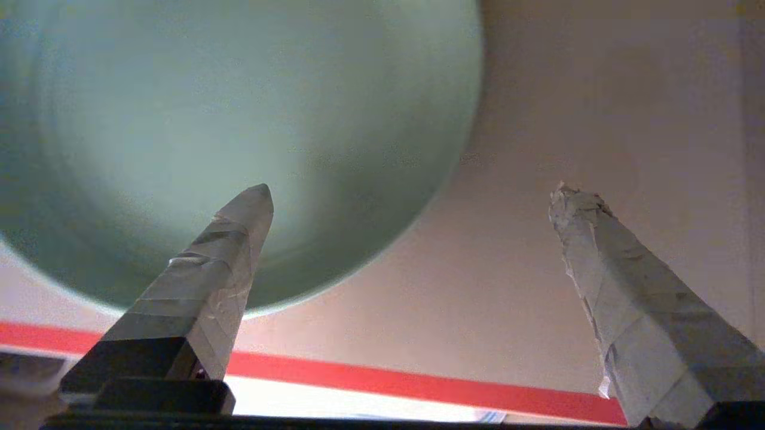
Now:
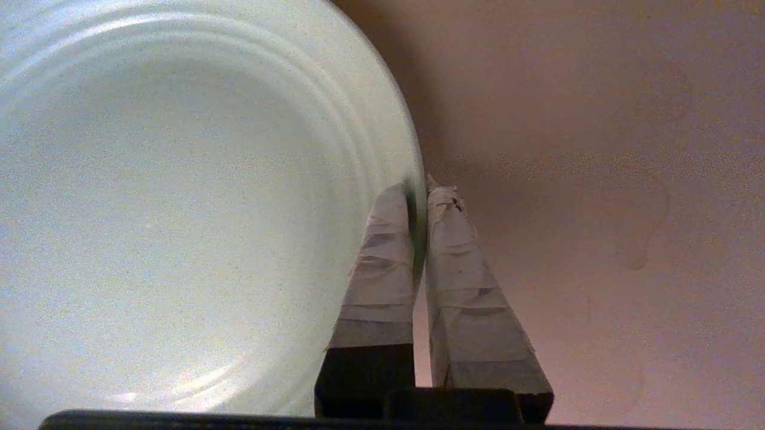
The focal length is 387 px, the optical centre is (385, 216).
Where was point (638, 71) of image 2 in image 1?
[607, 69]
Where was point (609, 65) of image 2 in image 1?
[582, 64]
